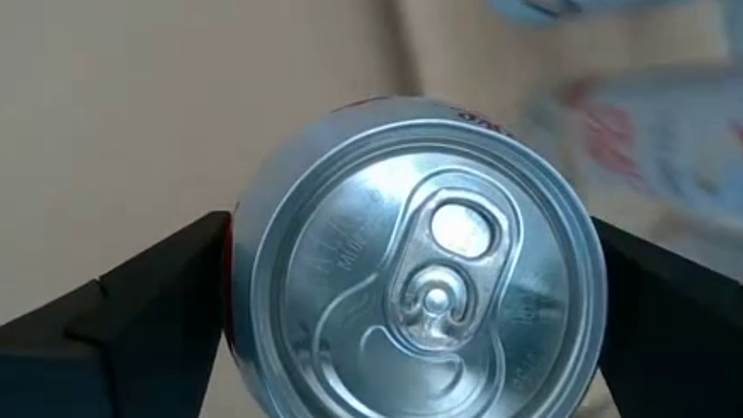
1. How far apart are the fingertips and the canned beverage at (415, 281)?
2.6 centimeters
